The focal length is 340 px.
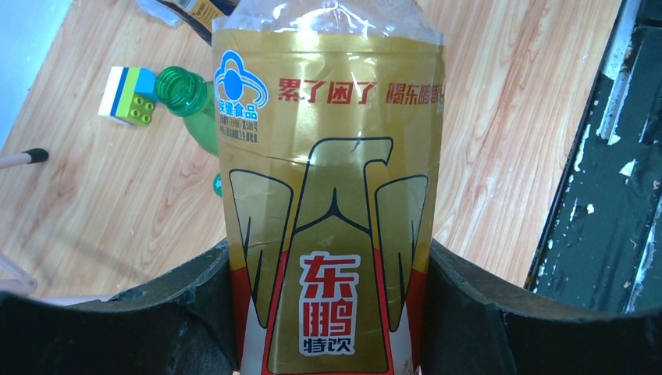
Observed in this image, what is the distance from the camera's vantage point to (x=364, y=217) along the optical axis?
0.08 metres

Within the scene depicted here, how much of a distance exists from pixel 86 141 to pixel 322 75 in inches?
20.07

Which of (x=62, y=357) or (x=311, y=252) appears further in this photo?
(x=311, y=252)

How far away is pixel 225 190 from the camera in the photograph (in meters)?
0.09

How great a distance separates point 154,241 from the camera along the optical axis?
0.39m

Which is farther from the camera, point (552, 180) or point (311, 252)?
point (552, 180)

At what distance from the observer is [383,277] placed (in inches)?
3.47

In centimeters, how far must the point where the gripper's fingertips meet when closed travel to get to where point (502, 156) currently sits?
21.9

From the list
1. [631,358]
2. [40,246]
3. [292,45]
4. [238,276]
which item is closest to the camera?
[631,358]

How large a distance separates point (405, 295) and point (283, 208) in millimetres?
42

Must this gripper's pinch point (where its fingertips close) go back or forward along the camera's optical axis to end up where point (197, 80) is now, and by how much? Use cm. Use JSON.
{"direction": "forward", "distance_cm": 7.7}

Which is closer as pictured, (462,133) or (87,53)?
(462,133)

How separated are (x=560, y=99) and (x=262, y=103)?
0.31 metres

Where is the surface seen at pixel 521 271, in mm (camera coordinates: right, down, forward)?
(154, 68, 281)

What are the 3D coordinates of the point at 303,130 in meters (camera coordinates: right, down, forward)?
(-0.008, -0.014, 0.077)

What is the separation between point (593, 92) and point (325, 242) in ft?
1.06

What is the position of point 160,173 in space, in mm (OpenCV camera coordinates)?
(-214, -20, 406)

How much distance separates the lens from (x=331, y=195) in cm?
8.1

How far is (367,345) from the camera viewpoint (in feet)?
0.29

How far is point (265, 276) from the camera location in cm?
8.8

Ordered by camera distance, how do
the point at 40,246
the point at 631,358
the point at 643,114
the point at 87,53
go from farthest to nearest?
the point at 87,53 → the point at 40,246 → the point at 643,114 → the point at 631,358

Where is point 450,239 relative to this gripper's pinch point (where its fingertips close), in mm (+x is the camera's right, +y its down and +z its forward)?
(103, 26, 152)

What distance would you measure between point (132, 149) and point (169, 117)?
6.4 centimetres

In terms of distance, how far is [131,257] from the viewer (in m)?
0.40

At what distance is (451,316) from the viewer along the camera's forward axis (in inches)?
3.52

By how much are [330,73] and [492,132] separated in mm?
277

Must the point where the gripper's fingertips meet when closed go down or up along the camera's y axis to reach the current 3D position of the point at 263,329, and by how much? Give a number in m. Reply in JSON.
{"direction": "down", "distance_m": 0.020}
